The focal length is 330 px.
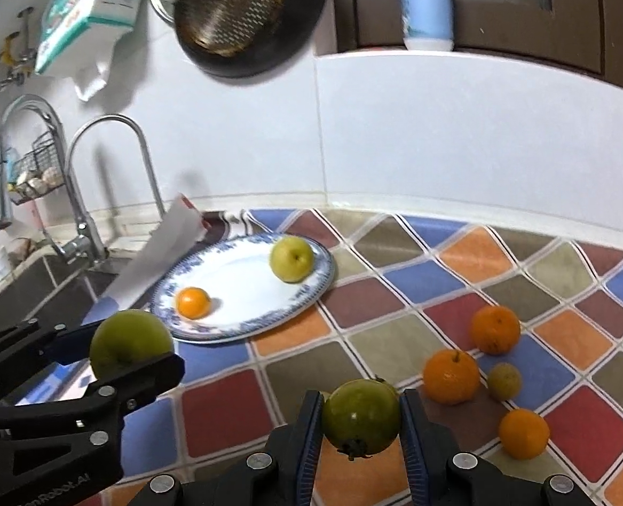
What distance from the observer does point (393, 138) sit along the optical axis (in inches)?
14.84

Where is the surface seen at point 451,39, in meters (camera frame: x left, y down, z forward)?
(-0.150, -0.266, 0.308)

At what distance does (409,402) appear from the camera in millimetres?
94

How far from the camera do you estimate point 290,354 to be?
0.891 feet

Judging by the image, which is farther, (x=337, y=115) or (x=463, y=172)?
(x=337, y=115)

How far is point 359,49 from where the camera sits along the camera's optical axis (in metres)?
0.40

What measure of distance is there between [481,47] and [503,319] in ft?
1.16

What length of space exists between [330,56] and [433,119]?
0.15m

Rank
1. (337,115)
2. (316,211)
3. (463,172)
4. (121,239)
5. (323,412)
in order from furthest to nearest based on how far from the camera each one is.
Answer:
(121,239)
(316,211)
(337,115)
(463,172)
(323,412)

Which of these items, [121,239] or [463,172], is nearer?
[463,172]

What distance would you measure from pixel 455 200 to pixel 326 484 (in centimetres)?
34.7

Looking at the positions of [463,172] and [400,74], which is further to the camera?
[463,172]

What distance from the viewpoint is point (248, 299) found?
1.154 ft

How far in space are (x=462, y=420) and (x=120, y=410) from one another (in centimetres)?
20.8

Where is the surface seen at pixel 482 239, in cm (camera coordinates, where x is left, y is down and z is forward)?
(-19.8, -2.2, 34.8)

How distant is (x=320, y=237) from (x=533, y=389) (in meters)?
0.32

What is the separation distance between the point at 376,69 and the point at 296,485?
39.8 cm

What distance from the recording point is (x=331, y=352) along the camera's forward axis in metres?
0.27

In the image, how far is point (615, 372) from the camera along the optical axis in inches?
7.12

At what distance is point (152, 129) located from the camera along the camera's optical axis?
0.51 m

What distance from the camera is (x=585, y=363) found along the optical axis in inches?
7.87

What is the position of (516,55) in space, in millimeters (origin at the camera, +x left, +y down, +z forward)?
(-246, -275, 312)

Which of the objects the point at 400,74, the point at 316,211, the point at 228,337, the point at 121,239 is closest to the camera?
the point at 228,337
